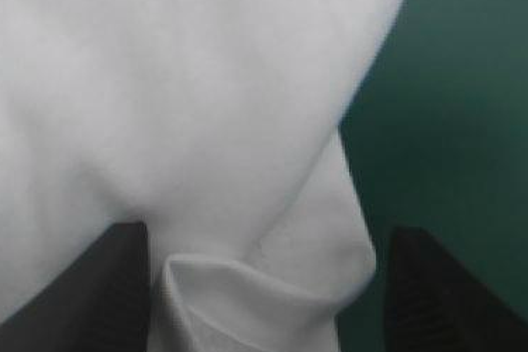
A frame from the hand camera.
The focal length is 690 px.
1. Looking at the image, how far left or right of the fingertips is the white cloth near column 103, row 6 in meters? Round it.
left 0.03 m
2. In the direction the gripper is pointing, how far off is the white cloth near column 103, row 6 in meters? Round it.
0.02 m
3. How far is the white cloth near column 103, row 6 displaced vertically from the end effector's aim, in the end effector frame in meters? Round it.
up 0.04 m
